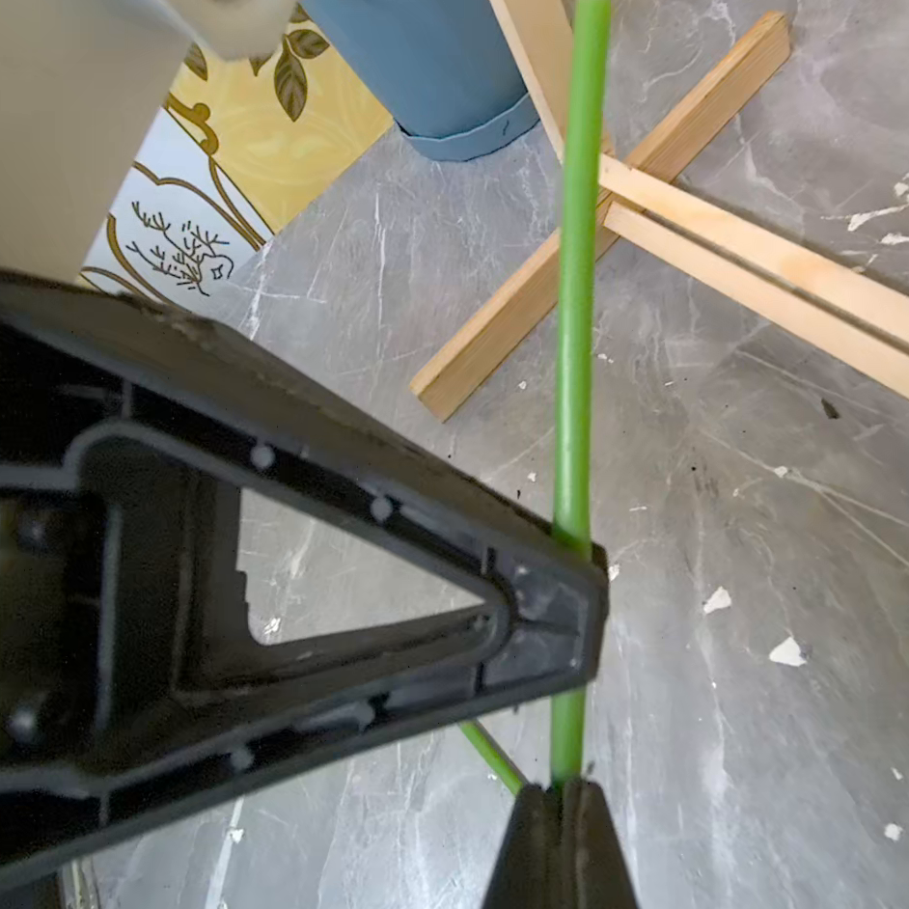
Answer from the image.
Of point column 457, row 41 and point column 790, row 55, point column 457, row 41 is higher.
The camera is 23.8 cm above the tabletop.
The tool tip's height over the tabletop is 13.8 cm.
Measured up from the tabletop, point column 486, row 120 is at 2.0 cm.
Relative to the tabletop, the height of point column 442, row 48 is 7.1 cm.
